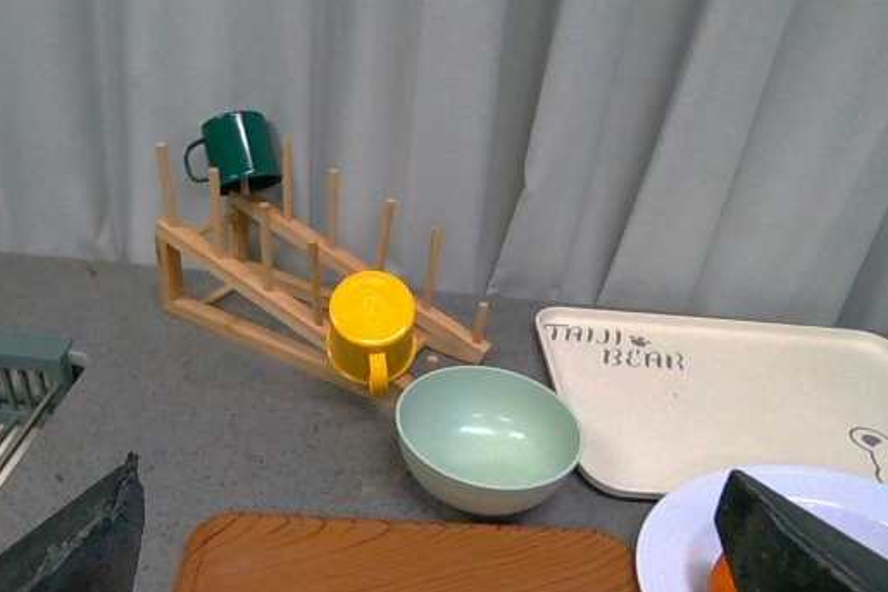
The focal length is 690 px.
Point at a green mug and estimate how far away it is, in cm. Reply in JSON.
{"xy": [237, 147], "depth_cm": 69.1}
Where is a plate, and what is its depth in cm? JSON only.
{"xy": [681, 580], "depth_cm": 43.2}
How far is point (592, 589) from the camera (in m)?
0.444
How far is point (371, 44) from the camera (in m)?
0.655
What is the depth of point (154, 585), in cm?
43.4
